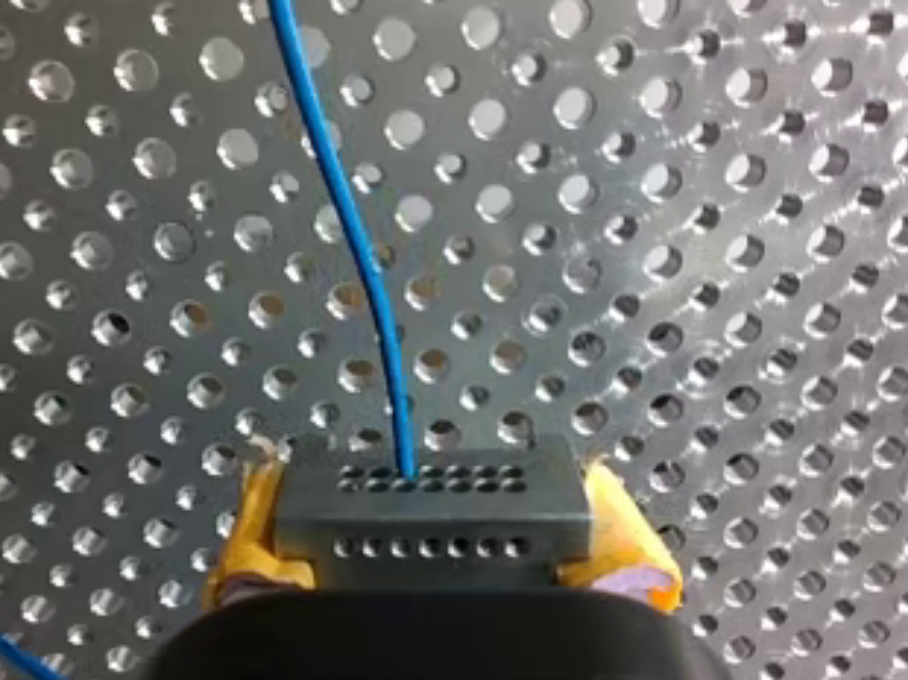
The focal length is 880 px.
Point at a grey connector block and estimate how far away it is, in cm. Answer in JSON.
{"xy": [475, 526], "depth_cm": 11.4}
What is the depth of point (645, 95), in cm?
21.0
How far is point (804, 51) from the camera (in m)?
0.20
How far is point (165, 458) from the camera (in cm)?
23.9
